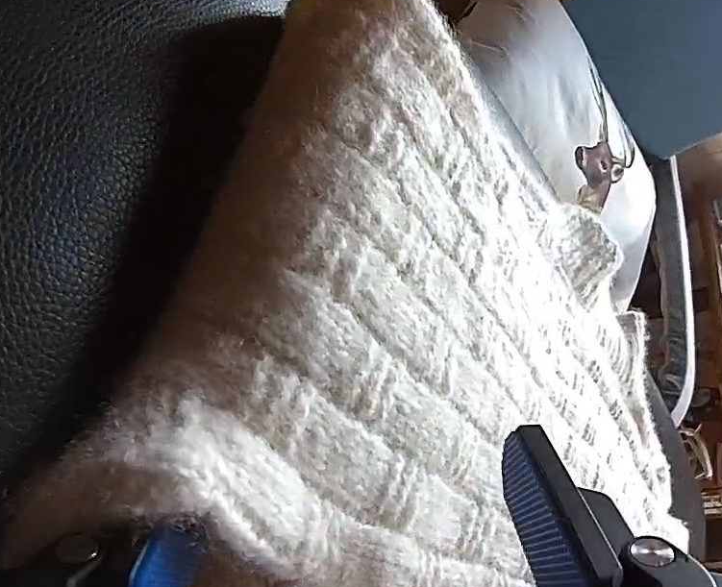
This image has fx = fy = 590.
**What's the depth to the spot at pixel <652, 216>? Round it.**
87 cm

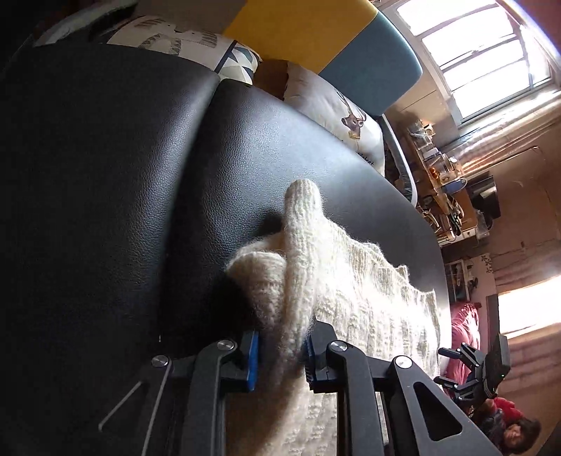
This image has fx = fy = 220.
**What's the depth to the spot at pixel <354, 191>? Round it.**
34 cm

